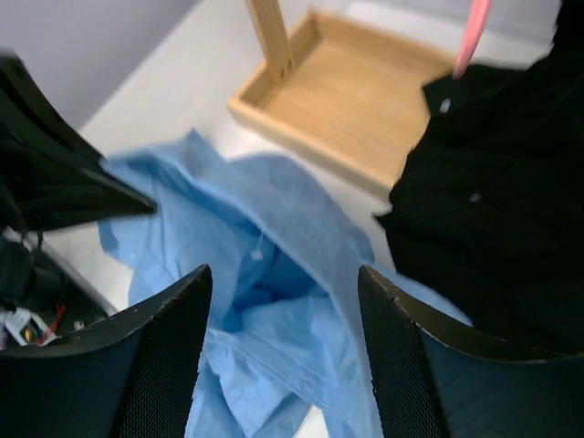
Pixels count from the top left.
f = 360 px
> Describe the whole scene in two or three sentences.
Crumpled light blue fabric lies on a pale surface, with a dark gripper at the left touching or holding part of it and two black gripper fingers at the bottom edge. Black fabric is on the right, and a shallow wooden tray sits behind the blue fabric. Part of a pink object shows at the top, and some wires and dark equipment are at the lower left.
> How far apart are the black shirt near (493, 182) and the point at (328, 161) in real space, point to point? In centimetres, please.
21.6
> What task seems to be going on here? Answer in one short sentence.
A robot seems to be handling a piece of blue fabric, perhaps to fold or sort it.
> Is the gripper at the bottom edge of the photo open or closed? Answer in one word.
Open
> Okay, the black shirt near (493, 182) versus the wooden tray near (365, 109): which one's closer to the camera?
black shirt
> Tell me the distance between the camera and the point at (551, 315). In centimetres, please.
28.9
